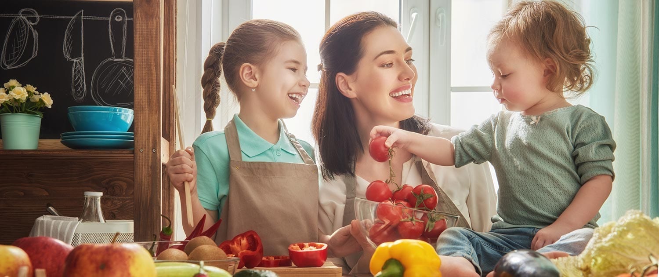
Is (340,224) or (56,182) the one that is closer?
(340,224)

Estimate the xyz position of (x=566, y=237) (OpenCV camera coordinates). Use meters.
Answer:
(0.49, 0.20, 1.21)

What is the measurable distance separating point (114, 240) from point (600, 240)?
68cm

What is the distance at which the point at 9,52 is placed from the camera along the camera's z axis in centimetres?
205

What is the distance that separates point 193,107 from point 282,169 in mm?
742

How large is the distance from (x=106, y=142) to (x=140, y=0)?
42 centimetres

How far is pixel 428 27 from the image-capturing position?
2465 mm

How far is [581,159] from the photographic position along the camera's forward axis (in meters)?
1.42

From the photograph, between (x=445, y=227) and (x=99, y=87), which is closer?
(x=445, y=227)

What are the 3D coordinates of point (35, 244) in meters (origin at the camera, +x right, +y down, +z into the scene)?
(-0.39, 0.14, 0.77)

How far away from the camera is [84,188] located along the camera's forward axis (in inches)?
84.3

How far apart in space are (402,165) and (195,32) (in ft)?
3.33

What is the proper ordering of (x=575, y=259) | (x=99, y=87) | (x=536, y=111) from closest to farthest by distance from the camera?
(x=575, y=259) < (x=536, y=111) < (x=99, y=87)

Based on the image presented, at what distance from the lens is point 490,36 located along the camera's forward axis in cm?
158

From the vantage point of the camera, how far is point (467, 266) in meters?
1.13

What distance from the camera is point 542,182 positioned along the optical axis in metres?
1.45

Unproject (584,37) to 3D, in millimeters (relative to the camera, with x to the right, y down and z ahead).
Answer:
(666, -263, 1529)

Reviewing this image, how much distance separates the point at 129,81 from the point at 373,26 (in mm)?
906

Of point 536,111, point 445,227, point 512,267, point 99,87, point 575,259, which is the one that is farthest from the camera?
point 99,87

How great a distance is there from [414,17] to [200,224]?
1393mm

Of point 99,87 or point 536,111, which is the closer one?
point 536,111

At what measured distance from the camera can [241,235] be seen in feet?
4.63

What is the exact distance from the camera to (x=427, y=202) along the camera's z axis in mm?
1428
